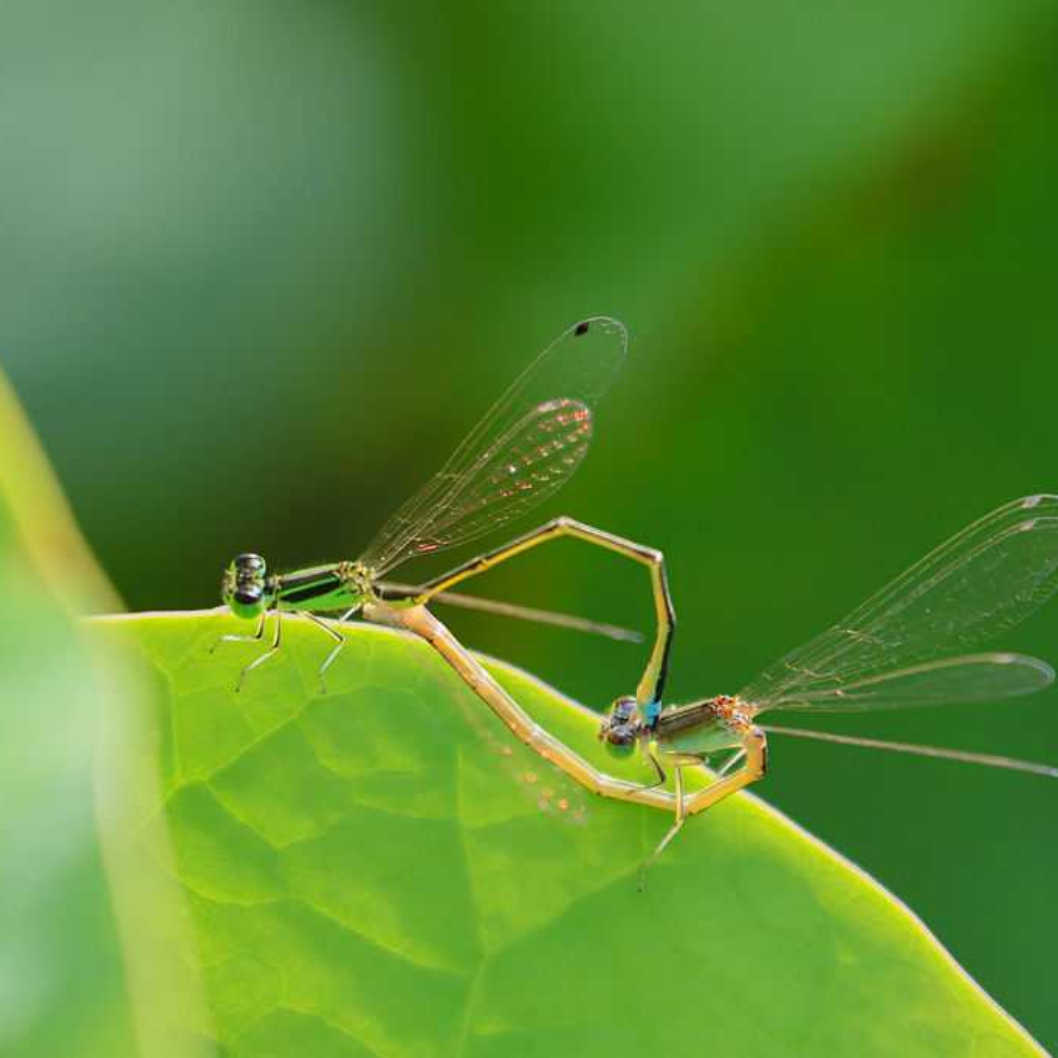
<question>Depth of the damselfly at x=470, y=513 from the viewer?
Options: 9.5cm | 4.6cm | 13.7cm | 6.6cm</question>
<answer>6.6cm</answer>
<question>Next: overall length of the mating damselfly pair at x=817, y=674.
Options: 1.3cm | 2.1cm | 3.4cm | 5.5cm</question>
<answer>3.4cm</answer>
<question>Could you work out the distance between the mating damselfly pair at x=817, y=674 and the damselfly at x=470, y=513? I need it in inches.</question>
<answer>0.7in</answer>
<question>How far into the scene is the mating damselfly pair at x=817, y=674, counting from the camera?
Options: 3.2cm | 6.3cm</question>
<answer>6.3cm</answer>
